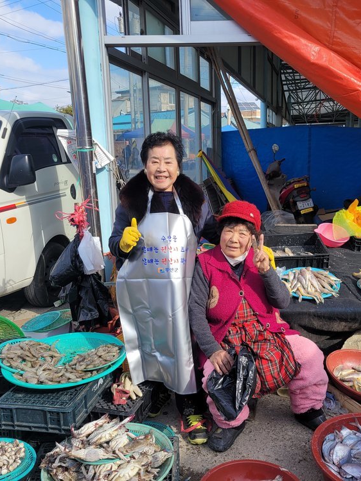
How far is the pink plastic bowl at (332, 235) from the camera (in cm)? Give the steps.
Edge pixels: (314, 231), (347, 231)
Actual span ≈ 37.9 cm
Span in the image = 347 − 314 = 33 px
Focal length ≈ 410 px
Distance from the camera = focal length × actual span / span in the image = 410 × 37.9 / 33 = 470.9 cm
